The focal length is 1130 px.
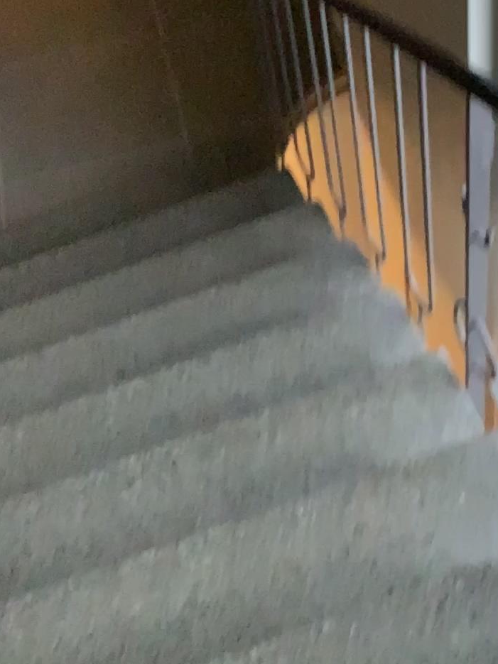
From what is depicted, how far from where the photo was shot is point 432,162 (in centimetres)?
343

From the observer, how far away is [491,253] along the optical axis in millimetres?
2986

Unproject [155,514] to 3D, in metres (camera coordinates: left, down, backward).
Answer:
(0.18, 0.36, -2.30)

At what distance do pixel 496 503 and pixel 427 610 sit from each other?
0.27 meters

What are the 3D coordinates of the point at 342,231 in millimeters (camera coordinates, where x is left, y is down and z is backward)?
(-262, -280, -3159)

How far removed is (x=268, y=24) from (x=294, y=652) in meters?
2.08

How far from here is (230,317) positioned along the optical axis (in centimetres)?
288

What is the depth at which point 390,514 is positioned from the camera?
7.21ft

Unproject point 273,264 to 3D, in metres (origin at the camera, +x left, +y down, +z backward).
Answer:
(-0.07, -0.18, -3.07)

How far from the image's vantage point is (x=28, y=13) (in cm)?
481

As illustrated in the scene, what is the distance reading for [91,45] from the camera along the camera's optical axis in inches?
183

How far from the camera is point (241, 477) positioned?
2370 mm

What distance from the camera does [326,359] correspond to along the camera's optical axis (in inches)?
105

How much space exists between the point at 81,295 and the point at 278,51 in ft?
3.15

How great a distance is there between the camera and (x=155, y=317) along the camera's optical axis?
2.93m
